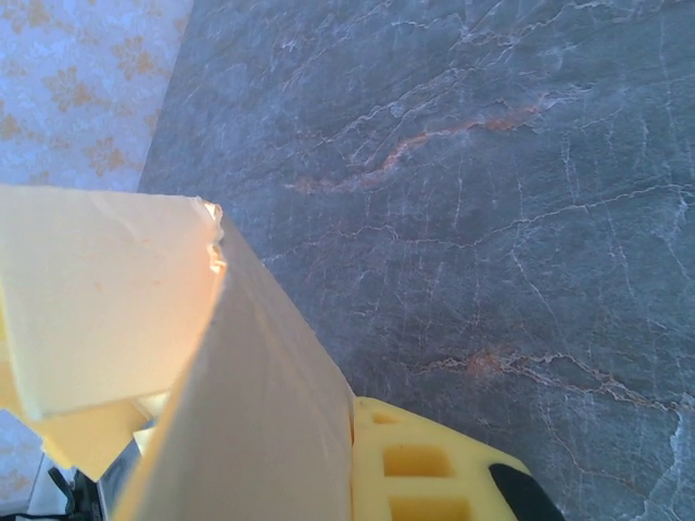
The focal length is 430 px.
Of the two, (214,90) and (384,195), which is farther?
(214,90)

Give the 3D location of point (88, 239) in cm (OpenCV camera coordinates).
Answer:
(-4.7, -0.3, 7.5)

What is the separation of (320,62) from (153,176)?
328mm

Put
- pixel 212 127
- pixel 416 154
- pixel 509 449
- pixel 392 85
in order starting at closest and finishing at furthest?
pixel 509 449 → pixel 416 154 → pixel 392 85 → pixel 212 127

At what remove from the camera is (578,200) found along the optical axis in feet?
0.492

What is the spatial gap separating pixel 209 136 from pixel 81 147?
279 millimetres

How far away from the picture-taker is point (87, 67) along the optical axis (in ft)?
1.804

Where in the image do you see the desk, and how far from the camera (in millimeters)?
(489,163), 179 millimeters

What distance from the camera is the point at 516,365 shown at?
6.14 inches

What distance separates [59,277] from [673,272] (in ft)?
0.511

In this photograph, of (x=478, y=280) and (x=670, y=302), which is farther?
(x=478, y=280)

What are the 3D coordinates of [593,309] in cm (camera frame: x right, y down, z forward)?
(8.0, 1.8, 14.0)

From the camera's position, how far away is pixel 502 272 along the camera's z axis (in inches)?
6.55

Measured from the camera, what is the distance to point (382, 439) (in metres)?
0.071

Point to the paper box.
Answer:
(251,424)

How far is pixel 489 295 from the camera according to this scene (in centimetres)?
16.9

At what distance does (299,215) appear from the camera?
0.276m

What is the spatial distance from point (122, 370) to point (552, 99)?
169 mm

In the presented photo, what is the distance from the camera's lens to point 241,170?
1.143ft
